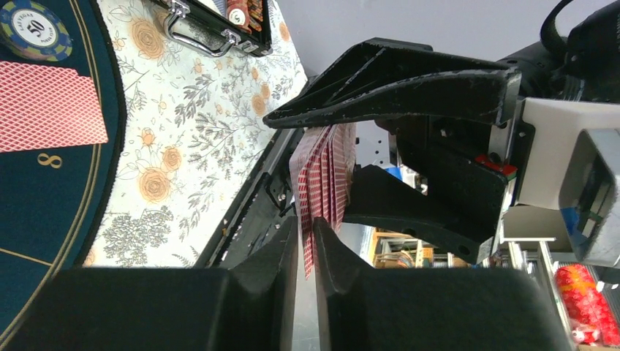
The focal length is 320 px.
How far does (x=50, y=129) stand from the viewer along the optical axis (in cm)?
26.4

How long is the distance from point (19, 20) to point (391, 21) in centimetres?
64.9

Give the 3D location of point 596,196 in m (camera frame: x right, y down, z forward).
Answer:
(0.107, 0.007, 0.116)

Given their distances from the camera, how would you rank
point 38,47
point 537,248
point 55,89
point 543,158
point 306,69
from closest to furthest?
point 543,158 < point 38,47 < point 55,89 < point 306,69 < point 537,248

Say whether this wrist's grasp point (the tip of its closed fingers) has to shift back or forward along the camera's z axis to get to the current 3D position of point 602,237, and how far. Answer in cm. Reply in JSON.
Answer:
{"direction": "back", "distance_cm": 3.6}

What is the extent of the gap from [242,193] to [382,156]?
0.24 meters

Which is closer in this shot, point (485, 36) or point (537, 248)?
point (485, 36)

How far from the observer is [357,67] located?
0.19m

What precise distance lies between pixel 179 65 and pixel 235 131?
0.13 meters

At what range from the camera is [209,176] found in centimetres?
43.7

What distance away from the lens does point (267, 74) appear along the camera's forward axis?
0.59 metres

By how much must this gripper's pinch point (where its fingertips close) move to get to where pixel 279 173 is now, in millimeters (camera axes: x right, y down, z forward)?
(-57, -28, 437)

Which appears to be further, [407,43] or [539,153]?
[407,43]

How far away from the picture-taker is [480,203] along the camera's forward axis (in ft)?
0.57

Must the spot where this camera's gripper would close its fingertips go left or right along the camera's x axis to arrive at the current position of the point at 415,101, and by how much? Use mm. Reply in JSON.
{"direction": "right", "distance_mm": 51}

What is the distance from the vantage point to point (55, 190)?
10.38 inches

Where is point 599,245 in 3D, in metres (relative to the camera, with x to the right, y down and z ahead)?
(0.107, 0.025, 0.116)

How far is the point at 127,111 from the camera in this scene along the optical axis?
13.05 inches

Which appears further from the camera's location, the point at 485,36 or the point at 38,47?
the point at 485,36

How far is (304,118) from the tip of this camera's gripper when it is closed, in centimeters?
5.5

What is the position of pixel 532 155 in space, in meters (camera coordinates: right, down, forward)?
(0.106, -0.011, 0.149)

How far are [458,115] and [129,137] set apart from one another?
326 millimetres

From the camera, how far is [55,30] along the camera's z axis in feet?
0.84

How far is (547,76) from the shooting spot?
0.18 m

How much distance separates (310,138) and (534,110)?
0.10 m

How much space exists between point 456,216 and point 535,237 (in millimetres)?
4668

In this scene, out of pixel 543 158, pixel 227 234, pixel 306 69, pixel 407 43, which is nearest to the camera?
pixel 543 158
